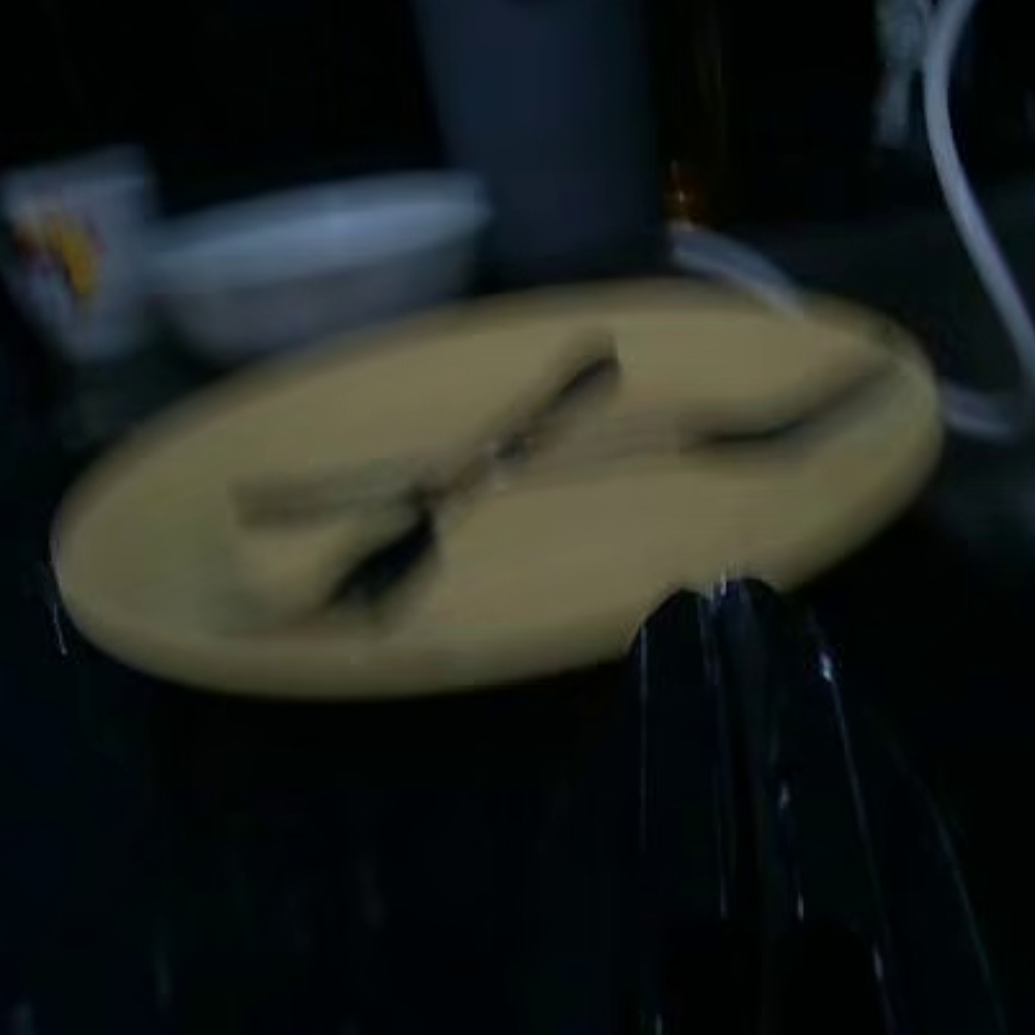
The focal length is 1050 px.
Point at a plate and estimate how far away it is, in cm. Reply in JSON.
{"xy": [508, 482], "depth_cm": 25.8}
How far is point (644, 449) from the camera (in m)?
0.268
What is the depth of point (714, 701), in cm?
8.5
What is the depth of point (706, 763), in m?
0.079
